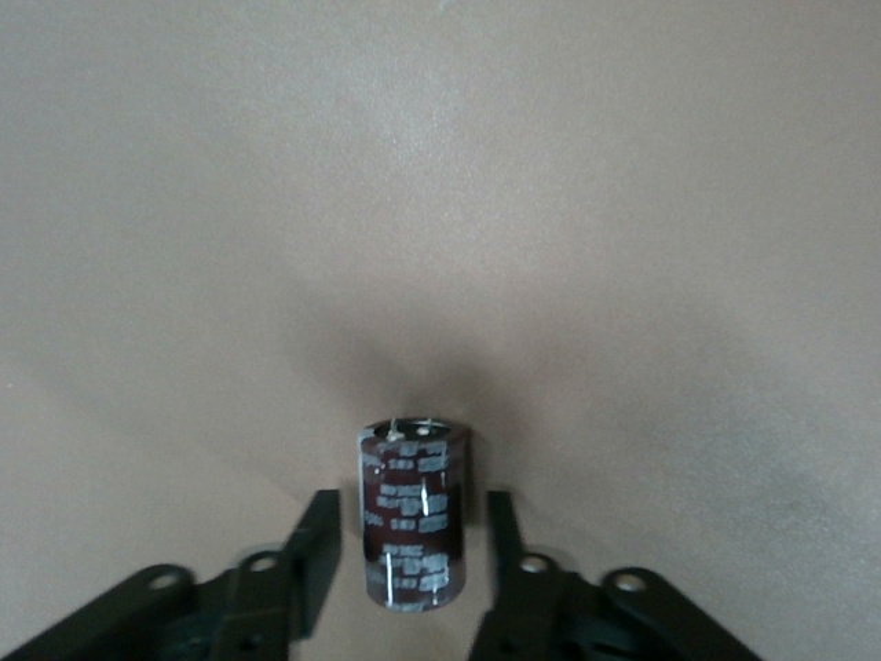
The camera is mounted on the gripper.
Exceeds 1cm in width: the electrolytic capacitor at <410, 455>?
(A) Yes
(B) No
(A) Yes
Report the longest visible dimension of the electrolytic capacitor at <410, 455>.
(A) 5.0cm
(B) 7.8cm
(A) 5.0cm
